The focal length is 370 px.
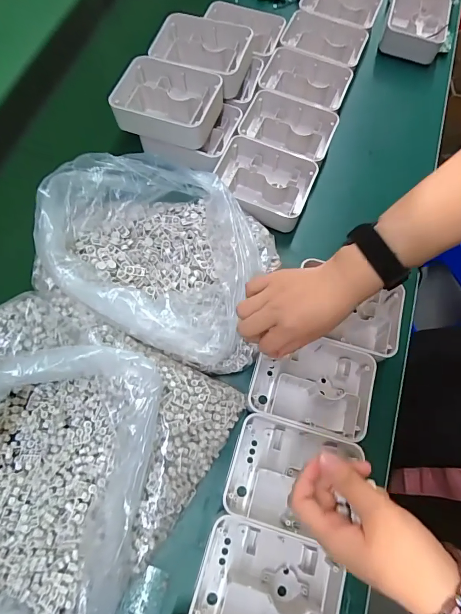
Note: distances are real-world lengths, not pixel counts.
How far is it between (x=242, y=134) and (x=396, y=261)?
308mm

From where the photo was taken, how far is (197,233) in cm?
46.8

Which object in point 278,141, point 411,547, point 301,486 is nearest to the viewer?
point 411,547

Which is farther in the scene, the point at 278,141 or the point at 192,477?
the point at 278,141

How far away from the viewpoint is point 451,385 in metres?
0.383

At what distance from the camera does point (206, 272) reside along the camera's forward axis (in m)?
0.441

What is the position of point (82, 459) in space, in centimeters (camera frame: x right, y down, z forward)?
(-14.7, 15.1, 36.3)

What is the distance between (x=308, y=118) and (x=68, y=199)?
36.1 centimetres

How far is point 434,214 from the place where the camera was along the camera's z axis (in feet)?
1.052

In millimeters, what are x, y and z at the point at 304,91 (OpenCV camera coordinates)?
(112, -326, 554)

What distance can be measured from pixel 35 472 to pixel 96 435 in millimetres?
78

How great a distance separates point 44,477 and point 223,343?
0.217m

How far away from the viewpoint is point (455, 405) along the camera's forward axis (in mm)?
371

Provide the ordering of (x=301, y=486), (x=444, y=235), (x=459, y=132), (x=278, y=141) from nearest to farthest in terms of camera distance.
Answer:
(x=301, y=486), (x=444, y=235), (x=278, y=141), (x=459, y=132)

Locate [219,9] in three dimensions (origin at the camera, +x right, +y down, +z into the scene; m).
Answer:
(-0.017, -0.484, 0.595)

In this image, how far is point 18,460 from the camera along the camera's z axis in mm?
381

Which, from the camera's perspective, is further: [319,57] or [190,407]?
[319,57]

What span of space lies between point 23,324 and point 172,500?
0.760 ft

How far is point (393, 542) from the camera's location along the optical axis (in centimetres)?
23.0

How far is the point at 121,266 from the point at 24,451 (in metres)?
0.227

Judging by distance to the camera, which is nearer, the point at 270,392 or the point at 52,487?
the point at 52,487

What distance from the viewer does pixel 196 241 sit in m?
0.464

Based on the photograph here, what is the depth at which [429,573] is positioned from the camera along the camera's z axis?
218mm
